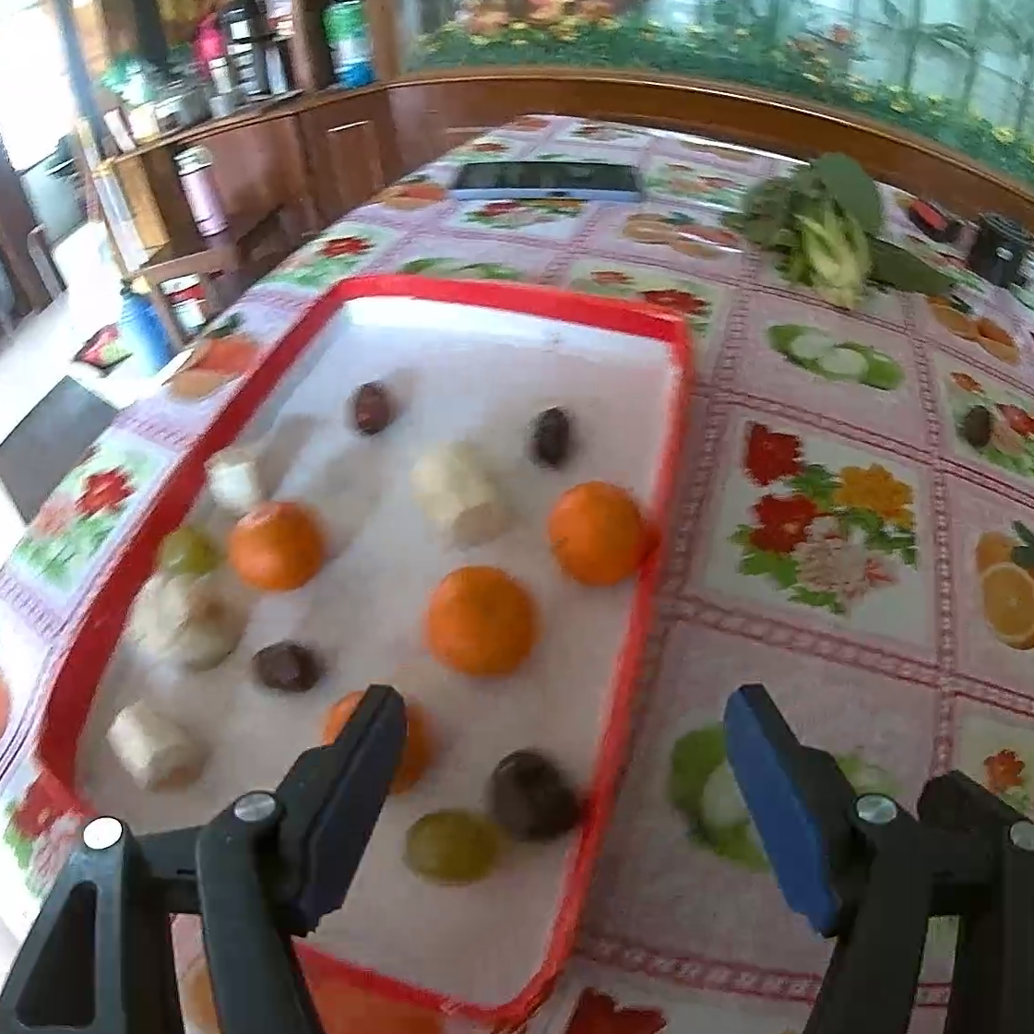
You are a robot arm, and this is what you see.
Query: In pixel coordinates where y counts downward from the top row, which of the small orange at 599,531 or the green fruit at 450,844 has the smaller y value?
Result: the small orange
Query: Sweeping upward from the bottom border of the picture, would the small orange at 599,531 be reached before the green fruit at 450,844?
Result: no
